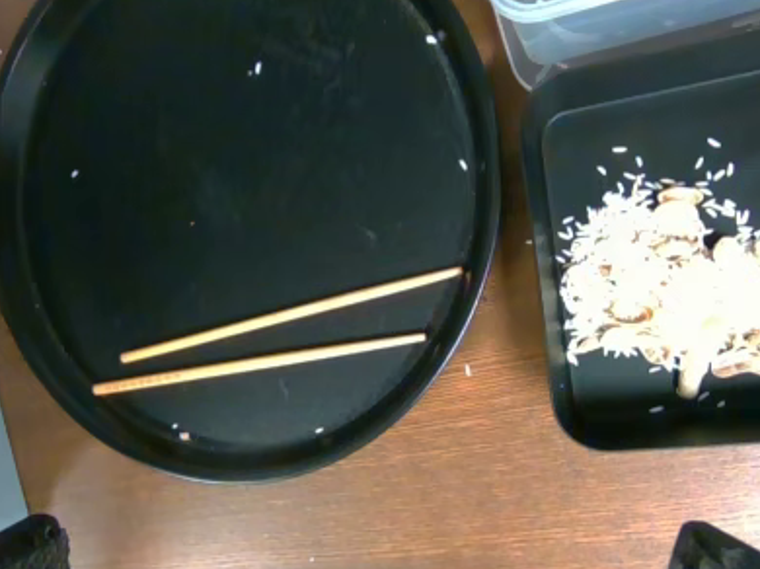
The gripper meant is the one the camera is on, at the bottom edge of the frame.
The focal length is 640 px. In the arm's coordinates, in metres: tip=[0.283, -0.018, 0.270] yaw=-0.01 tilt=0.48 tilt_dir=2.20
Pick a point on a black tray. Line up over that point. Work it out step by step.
Black tray: at (731, 88)
Spot straight below the gripper: (512, 359)
Offset right in the picture: about 0.108 m
Offset up in the picture: about 0.142 m
Picture right, in the arm's axes = (cos(yaw), sin(yaw)) = (cos(-0.01), sin(-0.01)) = (1.000, -0.010)
Picture up, in the arm's axes = (-sin(yaw), cos(yaw)) = (0.010, 1.000)
Move = offset right * picture right + offset up * picture up = 0.108 * (1.000, -0.010) + 0.142 * (0.010, 1.000) = (0.109, 0.141) m
Target = tip + move = (0.283, -0.018) + (0.109, 0.141) = (0.392, 0.123) m
Distance to move = sqrt(0.109^2 + 0.141^2) = 0.178 m
Lined up before moving (within 0.02 m)? 0.178 >= 0.02, so no
